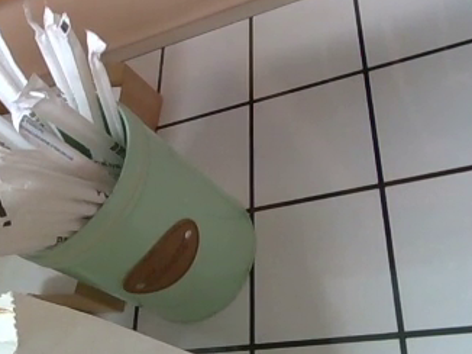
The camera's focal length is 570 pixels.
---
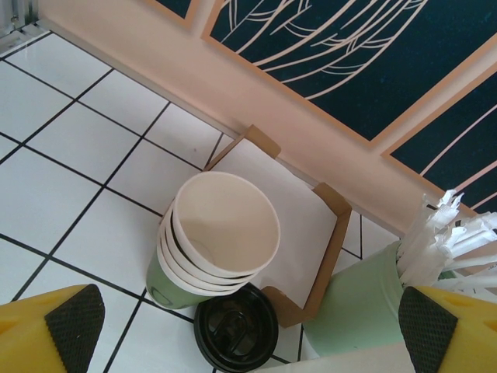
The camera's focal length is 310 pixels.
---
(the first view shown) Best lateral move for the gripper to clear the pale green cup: right.
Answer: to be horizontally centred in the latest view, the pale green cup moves left.
